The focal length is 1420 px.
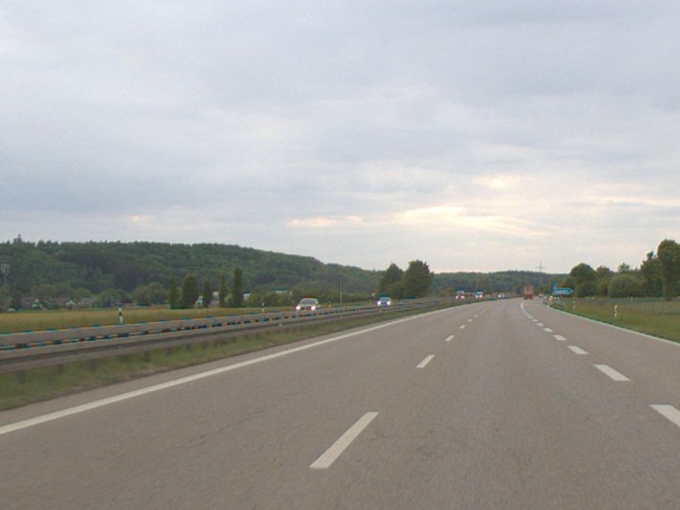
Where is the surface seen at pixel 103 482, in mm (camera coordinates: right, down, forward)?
(-1933, 1789, 12007)

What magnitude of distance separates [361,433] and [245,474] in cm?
372

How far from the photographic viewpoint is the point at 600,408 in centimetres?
1927

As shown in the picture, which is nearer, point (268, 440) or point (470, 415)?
point (268, 440)

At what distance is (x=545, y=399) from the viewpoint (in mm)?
20812

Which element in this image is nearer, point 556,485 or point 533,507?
point 533,507

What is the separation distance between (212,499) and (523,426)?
671 centimetres

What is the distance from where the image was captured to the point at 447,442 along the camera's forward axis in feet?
48.8

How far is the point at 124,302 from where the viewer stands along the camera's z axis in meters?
78.8

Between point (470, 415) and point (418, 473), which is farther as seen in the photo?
point (470, 415)

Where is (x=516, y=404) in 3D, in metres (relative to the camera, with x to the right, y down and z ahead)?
(2.50, 2.02, 20.00)

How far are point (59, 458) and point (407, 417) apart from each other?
5.51m

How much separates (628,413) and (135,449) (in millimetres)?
7008

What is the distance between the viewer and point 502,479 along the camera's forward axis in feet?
39.0

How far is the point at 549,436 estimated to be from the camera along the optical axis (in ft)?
50.5

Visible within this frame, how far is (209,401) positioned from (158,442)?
591 centimetres

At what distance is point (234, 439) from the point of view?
15.5m

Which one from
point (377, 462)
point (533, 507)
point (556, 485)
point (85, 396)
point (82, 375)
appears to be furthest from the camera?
point (82, 375)

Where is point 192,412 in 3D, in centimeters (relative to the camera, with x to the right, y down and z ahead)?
(-193, 199, 1919)

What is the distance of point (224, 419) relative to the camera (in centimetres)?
1800

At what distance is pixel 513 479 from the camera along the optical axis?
1186 cm

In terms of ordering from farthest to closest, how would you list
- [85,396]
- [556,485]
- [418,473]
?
[85,396]
[418,473]
[556,485]

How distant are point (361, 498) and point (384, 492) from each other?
43 cm
